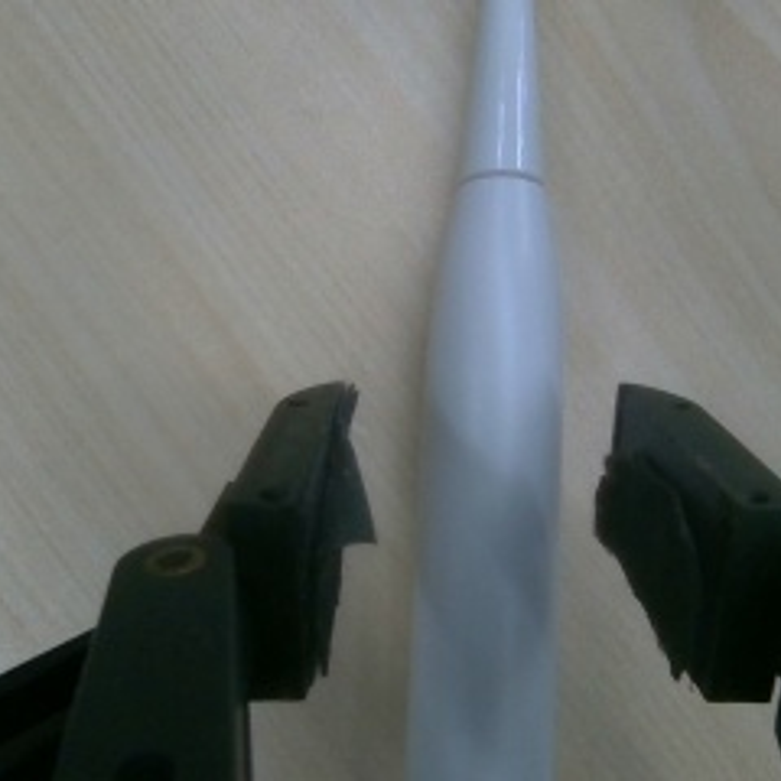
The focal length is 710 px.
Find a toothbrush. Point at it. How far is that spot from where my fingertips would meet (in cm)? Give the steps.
Where the fingertips would meet: pixel (471, 431), depth ≈ 11.2 cm
Toothbrush: pixel (479, 720), depth ≈ 12.0 cm
Forward = object depth - fingertip depth = 12.0 - 11.2 = 0.8 cm
Right of the fingertips ≈ 0.2 cm
Down from the fingertips ≈ 5.0 cm
Distance = √(forward² + right² + down²) = √(0.8² + 0.2² + 5.0²) = 5.1 cm
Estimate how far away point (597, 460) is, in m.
0.144
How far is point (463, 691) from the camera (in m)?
0.121
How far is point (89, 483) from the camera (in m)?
0.136
